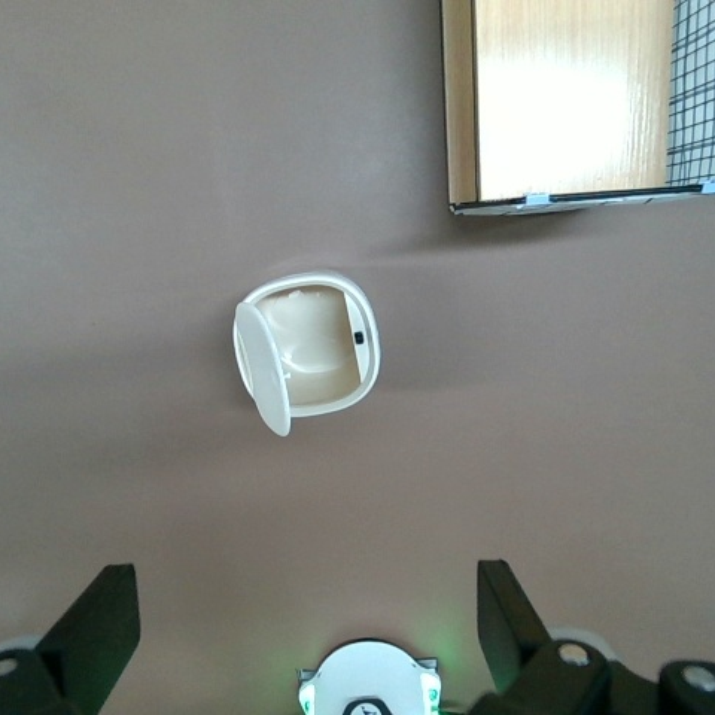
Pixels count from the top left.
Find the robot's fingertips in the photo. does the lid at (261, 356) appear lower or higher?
higher
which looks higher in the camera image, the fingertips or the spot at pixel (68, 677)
the fingertips
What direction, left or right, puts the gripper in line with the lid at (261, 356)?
left
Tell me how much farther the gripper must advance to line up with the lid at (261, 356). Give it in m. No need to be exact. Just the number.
0.38
